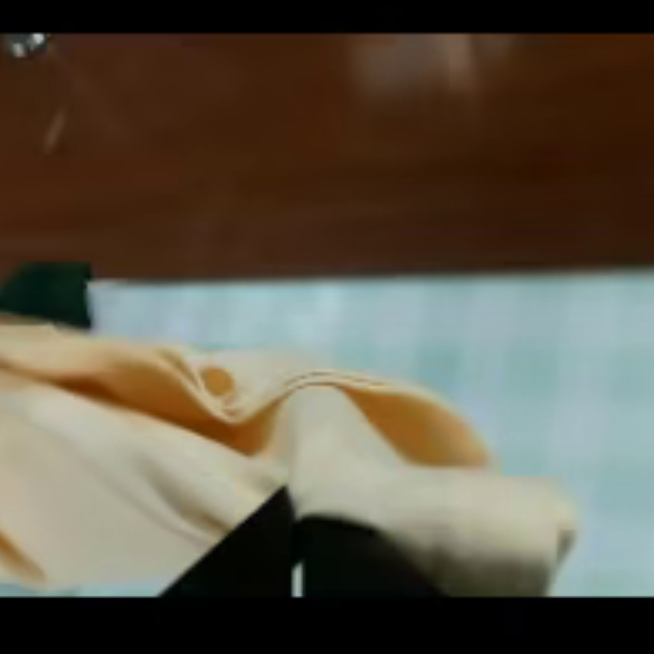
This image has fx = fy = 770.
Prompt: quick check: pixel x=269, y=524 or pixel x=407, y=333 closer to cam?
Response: pixel x=269, y=524

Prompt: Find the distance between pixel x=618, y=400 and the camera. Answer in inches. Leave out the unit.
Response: 22.8

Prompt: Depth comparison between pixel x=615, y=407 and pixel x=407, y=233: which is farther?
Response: pixel x=407, y=233

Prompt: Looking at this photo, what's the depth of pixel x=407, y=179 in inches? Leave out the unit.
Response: 29.4

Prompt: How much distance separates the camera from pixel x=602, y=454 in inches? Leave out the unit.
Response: 22.4

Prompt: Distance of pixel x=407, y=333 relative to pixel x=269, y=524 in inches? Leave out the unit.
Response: 20.1

